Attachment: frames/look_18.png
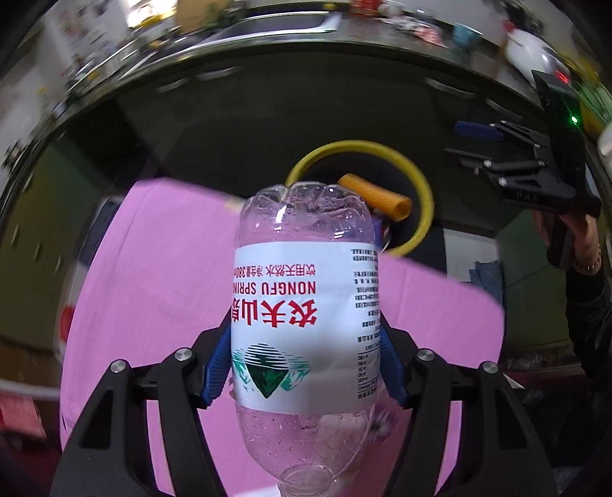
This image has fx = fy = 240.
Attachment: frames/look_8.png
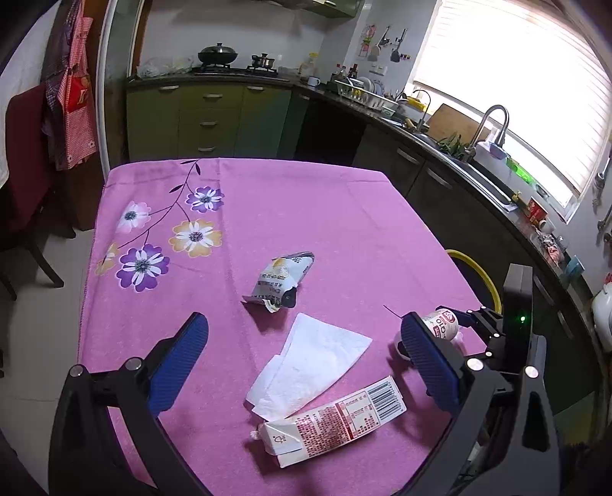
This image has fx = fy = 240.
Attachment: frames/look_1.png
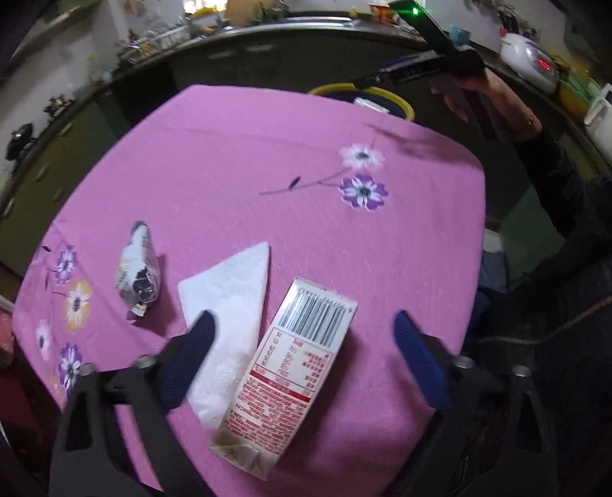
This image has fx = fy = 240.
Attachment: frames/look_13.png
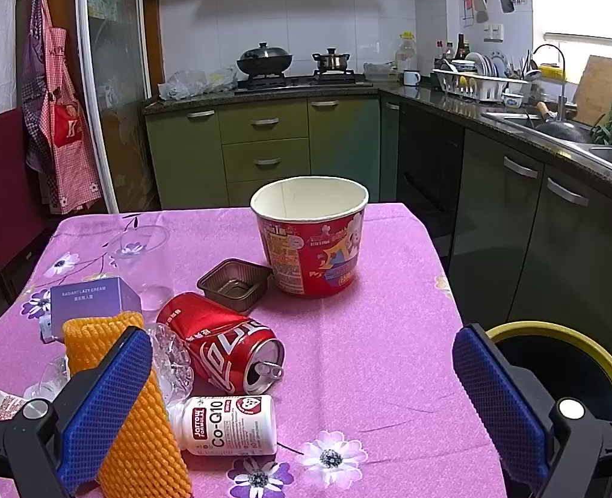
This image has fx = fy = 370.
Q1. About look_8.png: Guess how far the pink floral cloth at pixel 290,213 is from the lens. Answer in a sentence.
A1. The camera's distance to the pink floral cloth at pixel 290,213 comes out to 36.8 centimetres.

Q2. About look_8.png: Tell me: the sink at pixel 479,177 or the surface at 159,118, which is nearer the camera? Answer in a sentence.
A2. Comparing how far the sink at pixel 479,177 and the surface at 159,118 are from the camera, the nearer is the sink at pixel 479,177.

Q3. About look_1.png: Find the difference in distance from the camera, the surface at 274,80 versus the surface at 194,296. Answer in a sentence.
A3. The surface at 274,80 is more remote from the camera than the surface at 194,296 by 53.8 centimetres.

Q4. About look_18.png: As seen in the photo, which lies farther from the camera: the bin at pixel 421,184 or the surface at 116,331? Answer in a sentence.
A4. From the camera's viewpoint, the farther of the bin at pixel 421,184 and the surface at 116,331 is the bin at pixel 421,184.

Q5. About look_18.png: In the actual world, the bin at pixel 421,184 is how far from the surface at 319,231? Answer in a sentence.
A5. In the real scene, the bin at pixel 421,184 and the surface at 319,231 are separated by 33.0 centimetres, point to point.

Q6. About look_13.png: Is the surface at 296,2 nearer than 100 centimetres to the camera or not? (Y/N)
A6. N

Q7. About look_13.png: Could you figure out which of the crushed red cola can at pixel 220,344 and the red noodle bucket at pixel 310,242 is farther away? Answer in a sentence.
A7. Of the crushed red cola can at pixel 220,344 and the red noodle bucket at pixel 310,242, the camera is farther from the red noodle bucket.

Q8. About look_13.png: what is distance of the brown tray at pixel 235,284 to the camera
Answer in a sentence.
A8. Measured from the camera, the brown tray at pixel 235,284 is 43.1 centimetres away.

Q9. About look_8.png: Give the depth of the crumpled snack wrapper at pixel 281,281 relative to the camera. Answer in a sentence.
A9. Seen from the camera, the crumpled snack wrapper at pixel 281,281 lies at a depth of 22.2 centimetres.

